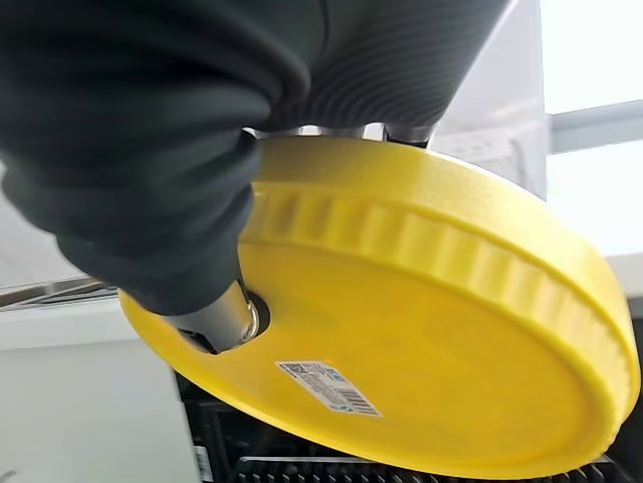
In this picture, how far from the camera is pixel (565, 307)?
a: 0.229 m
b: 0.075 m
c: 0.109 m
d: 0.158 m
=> b
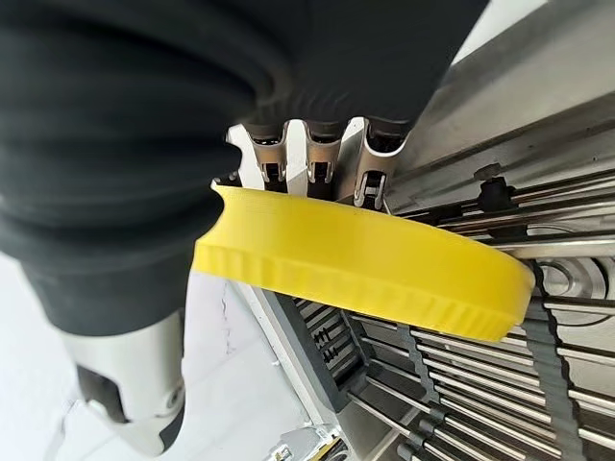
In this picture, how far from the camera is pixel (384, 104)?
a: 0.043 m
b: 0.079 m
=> b
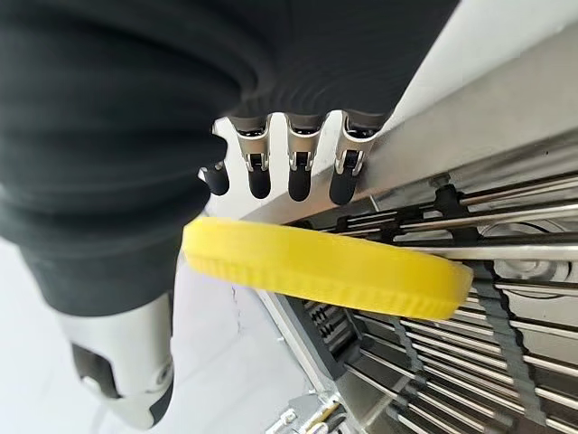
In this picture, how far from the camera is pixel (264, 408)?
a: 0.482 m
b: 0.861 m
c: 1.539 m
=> a
